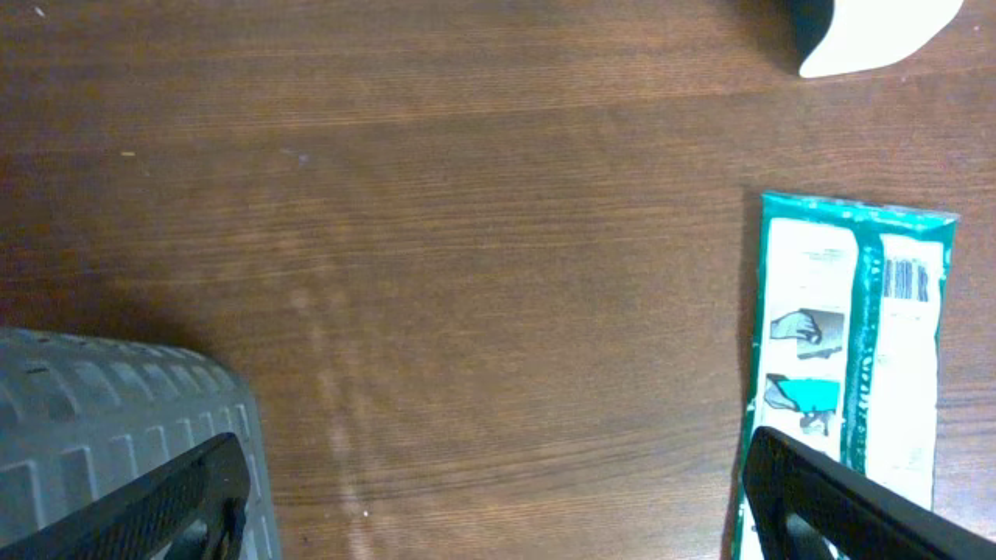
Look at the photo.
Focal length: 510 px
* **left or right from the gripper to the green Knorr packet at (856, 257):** right
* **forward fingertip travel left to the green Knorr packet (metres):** 0.258
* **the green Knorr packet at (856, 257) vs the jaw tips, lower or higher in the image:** higher
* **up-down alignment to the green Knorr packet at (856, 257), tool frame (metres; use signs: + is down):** 0.069
